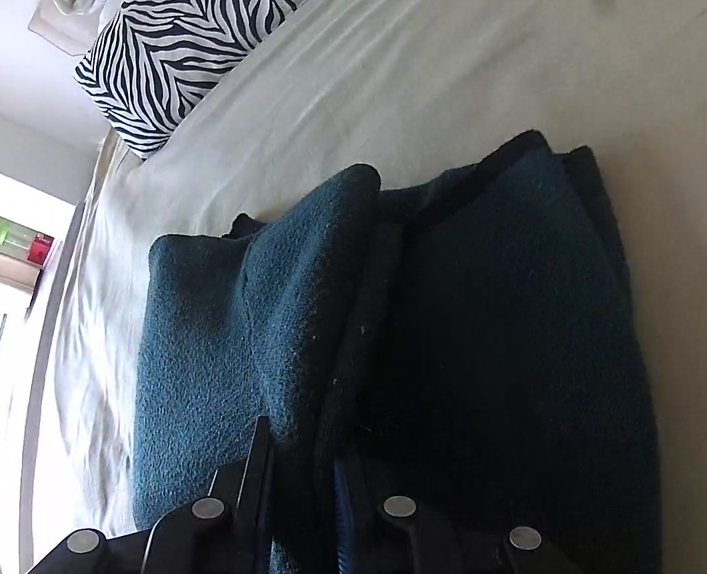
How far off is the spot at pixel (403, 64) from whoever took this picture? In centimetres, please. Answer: 25.0 centimeters
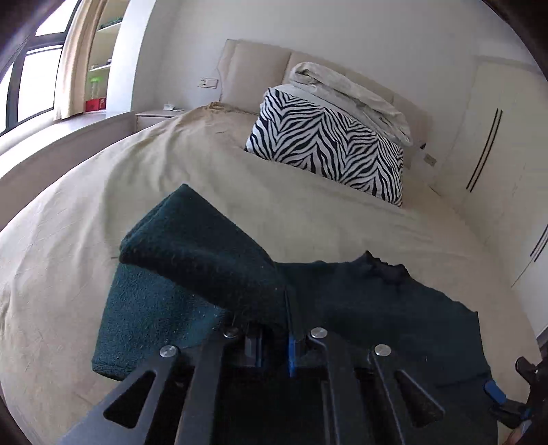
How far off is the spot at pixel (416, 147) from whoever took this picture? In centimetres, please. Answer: 150.6 centimeters
